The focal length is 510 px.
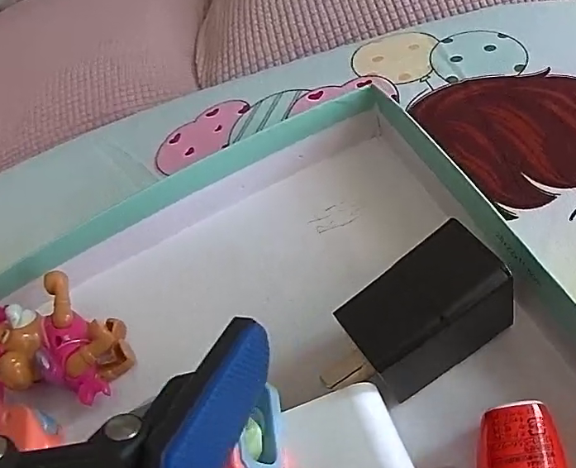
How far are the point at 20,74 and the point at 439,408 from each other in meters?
0.518

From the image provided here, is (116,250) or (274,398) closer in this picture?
(274,398)

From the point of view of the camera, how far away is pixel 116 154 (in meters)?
0.315

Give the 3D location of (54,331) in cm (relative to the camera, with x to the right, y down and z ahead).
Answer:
(-10.4, 4.3, 20.4)

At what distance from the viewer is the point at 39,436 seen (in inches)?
7.24

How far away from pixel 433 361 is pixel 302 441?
0.049 meters

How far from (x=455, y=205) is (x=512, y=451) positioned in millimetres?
102

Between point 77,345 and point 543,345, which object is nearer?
point 543,345

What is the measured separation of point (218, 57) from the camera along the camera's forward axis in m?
0.414

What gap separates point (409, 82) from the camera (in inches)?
10.52

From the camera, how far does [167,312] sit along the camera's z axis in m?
0.224

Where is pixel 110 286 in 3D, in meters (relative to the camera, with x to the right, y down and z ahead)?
(-0.090, 0.027, 0.244)

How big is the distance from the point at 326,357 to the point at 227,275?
6.2 centimetres

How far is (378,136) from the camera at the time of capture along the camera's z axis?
0.806 feet

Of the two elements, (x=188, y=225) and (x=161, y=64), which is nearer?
(x=188, y=225)

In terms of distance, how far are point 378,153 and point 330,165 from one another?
0.024 m

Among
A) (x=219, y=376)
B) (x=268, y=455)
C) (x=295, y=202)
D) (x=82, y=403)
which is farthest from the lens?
(x=295, y=202)

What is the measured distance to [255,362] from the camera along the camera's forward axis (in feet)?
0.370

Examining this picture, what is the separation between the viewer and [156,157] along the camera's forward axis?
0.974 ft

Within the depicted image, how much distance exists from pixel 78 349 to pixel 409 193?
160 millimetres

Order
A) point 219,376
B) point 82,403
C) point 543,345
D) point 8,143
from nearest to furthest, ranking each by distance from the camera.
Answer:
point 219,376
point 543,345
point 82,403
point 8,143

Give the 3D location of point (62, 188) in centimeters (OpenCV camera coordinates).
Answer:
(-15.1, -2.5, 31.2)

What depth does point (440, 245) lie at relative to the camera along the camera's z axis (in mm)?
154
